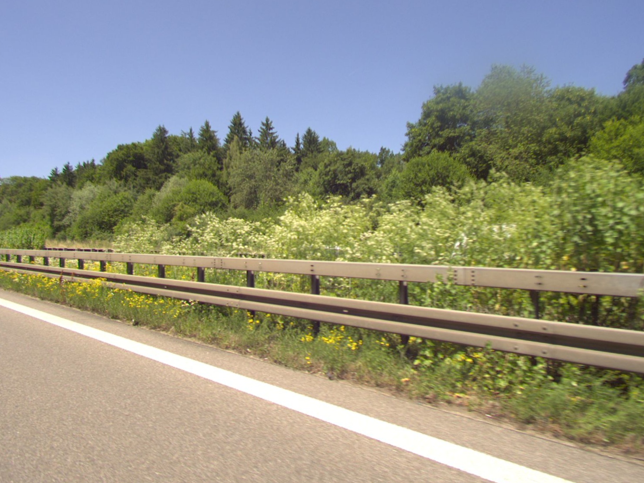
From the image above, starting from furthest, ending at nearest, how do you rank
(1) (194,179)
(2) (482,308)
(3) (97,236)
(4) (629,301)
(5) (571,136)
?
1. (3) (97,236)
2. (1) (194,179)
3. (5) (571,136)
4. (2) (482,308)
5. (4) (629,301)

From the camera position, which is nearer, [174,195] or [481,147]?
[481,147]

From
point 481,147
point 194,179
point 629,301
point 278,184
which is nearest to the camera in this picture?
point 629,301

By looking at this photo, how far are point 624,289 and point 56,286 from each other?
1120cm

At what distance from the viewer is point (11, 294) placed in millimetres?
11559

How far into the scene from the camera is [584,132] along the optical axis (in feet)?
121

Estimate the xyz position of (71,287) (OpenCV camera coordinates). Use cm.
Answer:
(-611, 109, 1027)

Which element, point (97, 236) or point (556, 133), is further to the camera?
point (97, 236)

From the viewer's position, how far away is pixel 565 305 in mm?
4494

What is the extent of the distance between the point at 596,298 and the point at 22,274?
1421cm

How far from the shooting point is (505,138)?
130 feet

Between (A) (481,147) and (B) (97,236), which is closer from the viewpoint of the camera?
(A) (481,147)

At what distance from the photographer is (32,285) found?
11050 millimetres

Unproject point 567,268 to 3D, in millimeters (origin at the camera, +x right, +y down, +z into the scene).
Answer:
(2238, 239, 4160)

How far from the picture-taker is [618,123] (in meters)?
29.7

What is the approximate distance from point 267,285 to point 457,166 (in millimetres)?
29890

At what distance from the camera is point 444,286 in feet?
17.1

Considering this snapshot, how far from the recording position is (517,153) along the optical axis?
38.1 m

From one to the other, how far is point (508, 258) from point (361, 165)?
48.6 metres

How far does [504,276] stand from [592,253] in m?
0.76

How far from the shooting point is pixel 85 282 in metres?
9.12

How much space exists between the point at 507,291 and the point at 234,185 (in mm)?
64422

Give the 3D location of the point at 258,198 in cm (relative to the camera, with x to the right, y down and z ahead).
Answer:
(-916, -596, 6146)
